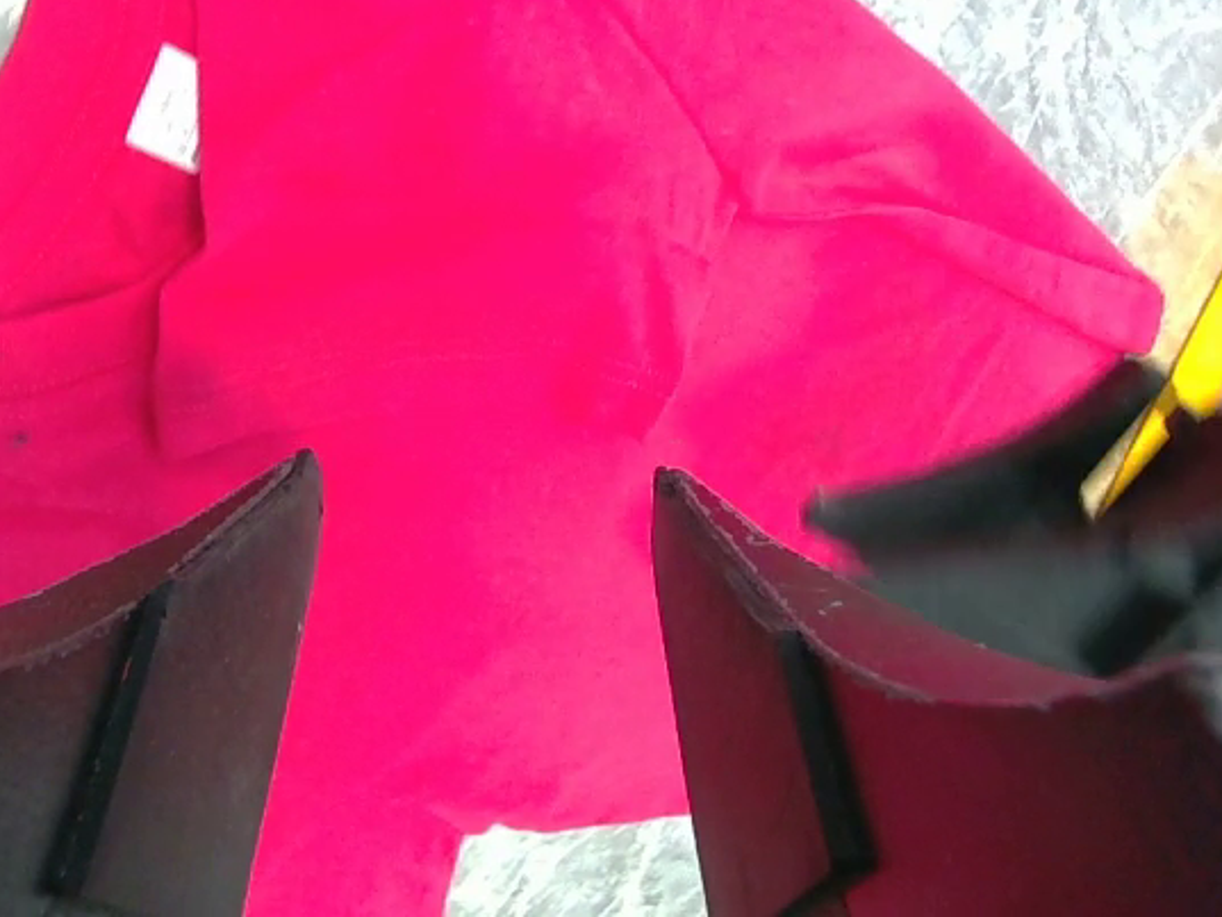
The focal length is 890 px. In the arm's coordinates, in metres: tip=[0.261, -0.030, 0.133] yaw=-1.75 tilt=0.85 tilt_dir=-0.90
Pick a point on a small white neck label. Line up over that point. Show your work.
Small white neck label: pixel (167, 119)
Spot straight below the gripper: (244, 343)
Offset right in the image ≈ -0.015 m
Offset up in the image ≈ 0.058 m
Image right, in the arm's axes = (cos(yaw), sin(yaw)) = (cos(-1.75), sin(-1.75)) = (-0.178, -0.984)
Image up, in the arm's axes = (-sin(yaw), cos(yaw)) = (0.984, -0.178)
Move = offset right · image right + offset up · image up = -0.015 · (-0.178, -0.984) + 0.058 · (0.984, -0.178) = (0.060, 0.004) m
Goal = tip + move = (0.261, -0.030) + (0.060, 0.004) = (0.321, -0.026) m
Distance to move = √(0.060² + 0.004²) = 0.060 m
Lined up before moving (within 0.02 m)? 0.060 ≥ 0.02, so no
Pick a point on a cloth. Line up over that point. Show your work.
Cloth: pixel (572, 201)
Spot straight below the gripper: (244, 343)
Offset right in the image ≈ 0.109 m
Offset up in the image ≈ 0.033 m
Image right, in the arm's axes = (cos(yaw), sin(yaw)) = (cos(-1.75), sin(-1.75)) = (-0.178, -0.984)
Image up, in the arm's axes = (-sin(yaw), cos(yaw)) = (0.984, -0.178)
Move = offset right · image right + offset up · image up = 0.109 · (-0.178, -0.984) + 0.033 · (0.984, -0.178) = (0.013, -0.113) m
Goal = tip + move = (0.261, -0.030) + (0.013, -0.113) = (0.274, -0.143) m
Distance to move = √(0.013² + (-0.113)²) = 0.114 m
Lined up before moving (within 0.02 m)? 0.114 ≥ 0.02, so no
